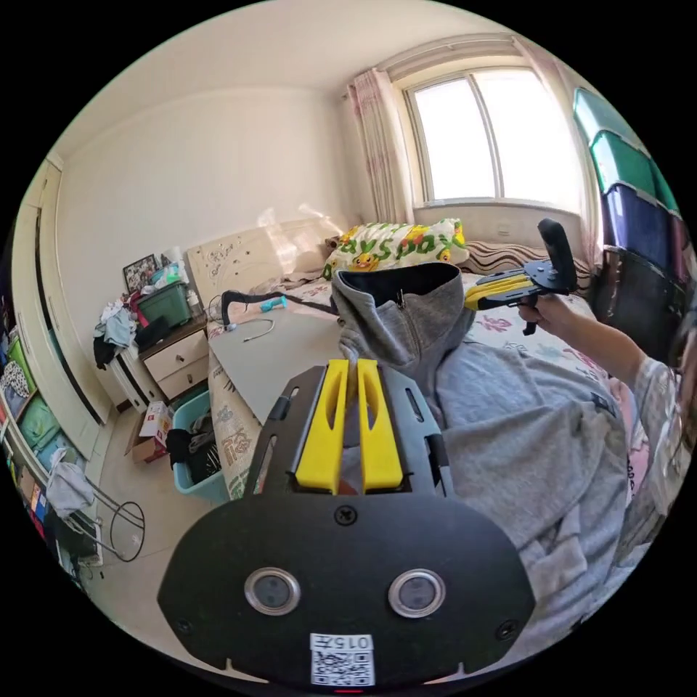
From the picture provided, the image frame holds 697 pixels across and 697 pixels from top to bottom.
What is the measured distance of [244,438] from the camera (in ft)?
1.43

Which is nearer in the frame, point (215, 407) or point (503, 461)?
point (503, 461)

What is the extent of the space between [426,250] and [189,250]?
218.9 centimetres

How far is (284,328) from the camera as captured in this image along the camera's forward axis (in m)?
0.97

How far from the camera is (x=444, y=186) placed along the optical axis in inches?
66.76

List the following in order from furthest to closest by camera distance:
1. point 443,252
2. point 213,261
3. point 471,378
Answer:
point 213,261
point 443,252
point 471,378

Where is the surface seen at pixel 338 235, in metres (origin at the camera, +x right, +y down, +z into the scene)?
(-0.155, -1.570, 2.415)

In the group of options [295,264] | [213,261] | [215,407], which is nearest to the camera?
[215,407]

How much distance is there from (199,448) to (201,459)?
5.0 cm

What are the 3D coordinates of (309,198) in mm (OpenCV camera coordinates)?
(-512, -1956, 2077)

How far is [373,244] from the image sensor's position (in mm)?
1552

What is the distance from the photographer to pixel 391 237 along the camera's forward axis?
4.954 ft

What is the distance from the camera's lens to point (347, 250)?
1635 millimetres

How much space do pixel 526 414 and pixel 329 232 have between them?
273.0cm

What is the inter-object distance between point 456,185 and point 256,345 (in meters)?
2.52

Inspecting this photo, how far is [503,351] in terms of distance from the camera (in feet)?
1.58

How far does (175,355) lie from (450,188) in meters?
3.15

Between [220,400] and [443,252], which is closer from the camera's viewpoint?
[220,400]

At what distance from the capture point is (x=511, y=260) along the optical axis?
1152 millimetres

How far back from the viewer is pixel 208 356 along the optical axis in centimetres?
142.2

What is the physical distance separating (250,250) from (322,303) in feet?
4.43

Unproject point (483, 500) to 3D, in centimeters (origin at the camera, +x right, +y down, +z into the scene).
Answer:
(18.6, 20.3, 20.2)

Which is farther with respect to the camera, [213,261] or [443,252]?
[213,261]
